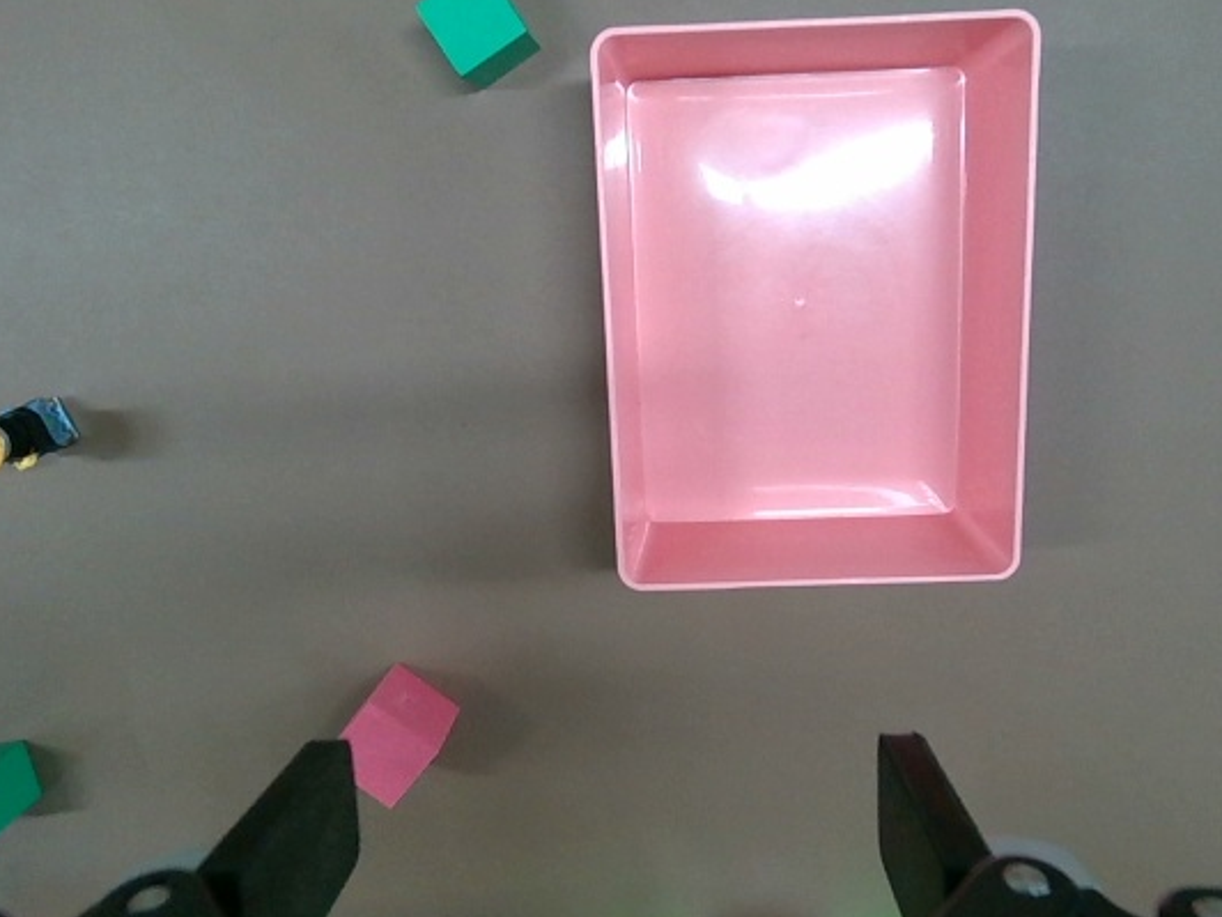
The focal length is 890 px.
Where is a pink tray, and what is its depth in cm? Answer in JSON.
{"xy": [816, 185], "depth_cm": 58.2}
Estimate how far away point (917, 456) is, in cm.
61.8
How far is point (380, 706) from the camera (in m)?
0.618
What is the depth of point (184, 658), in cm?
67.1
